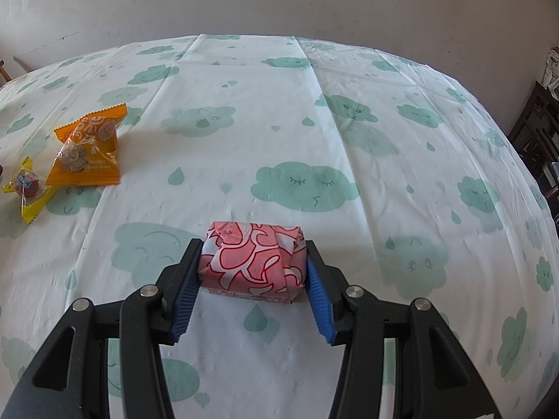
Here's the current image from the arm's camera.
From where the camera sits, is the pink-and-red snack closer or farther than the orange snack bag near x=87, y=156?
Answer:
Closer.
Would a finger opening of 0.02 metres be wide enough for the pink-and-red snack?
Answer:
No.
For the pink-and-red snack, the stationary target, which direction must the orange snack bag near x=87, y=156 be moved horizontally in the image?
Answer:
Right.
In the image, is the pink-and-red snack down or up with respect to the orange snack bag near x=87, y=156?
Answer:
Down.
